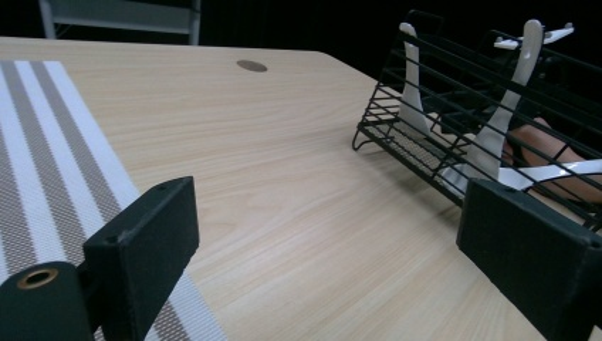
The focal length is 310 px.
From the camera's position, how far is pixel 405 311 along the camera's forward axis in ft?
0.630

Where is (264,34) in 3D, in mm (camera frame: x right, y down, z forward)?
(-177, -668, 1511)

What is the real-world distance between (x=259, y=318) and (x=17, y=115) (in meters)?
0.254

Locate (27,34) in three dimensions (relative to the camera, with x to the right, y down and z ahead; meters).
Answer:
(-1.537, -0.765, 1.725)

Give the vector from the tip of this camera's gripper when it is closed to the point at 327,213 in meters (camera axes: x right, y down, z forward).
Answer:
(0.012, 0.027, 0.135)

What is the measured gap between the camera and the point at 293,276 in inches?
7.58

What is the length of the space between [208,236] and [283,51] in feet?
1.616

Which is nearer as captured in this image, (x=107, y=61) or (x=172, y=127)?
(x=172, y=127)

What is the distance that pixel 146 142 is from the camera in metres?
0.262

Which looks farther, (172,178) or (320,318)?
(172,178)

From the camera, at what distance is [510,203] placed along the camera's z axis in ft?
0.257

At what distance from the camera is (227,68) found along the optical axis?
0.454m

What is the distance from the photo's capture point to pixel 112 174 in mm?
221

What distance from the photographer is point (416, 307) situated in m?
0.197

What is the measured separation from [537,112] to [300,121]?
268mm

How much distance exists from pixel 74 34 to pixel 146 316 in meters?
2.425

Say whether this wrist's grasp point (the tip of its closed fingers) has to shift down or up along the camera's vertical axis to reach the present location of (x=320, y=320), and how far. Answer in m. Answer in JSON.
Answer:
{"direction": "down", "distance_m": 0.077}

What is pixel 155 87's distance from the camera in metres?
0.348

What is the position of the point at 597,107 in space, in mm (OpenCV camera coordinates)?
(232, -50, 240)

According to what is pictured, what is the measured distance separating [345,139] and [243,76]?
18.7 centimetres

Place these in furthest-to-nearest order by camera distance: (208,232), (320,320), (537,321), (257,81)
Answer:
(257,81) → (208,232) → (320,320) → (537,321)

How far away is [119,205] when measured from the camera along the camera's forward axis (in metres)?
0.200

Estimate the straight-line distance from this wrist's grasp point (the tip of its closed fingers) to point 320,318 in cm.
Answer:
9.7

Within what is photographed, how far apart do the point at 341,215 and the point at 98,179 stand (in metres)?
0.180

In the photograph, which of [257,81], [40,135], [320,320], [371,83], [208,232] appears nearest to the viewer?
[320,320]

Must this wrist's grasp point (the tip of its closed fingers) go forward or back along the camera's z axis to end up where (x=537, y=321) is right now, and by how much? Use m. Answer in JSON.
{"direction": "back", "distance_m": 0.043}
